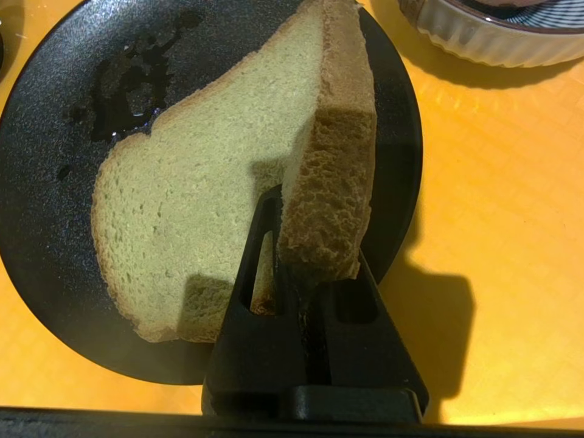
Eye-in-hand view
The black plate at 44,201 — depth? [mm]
The depth is 182 millimetres.

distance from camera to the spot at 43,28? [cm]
Estimated at 21.4 centimetres.

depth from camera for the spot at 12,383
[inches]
Estimated at 7.1 inches.

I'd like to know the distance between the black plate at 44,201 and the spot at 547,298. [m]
I get 0.232 metres.

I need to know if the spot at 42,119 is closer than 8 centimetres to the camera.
No.

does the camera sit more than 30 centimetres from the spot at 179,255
No.

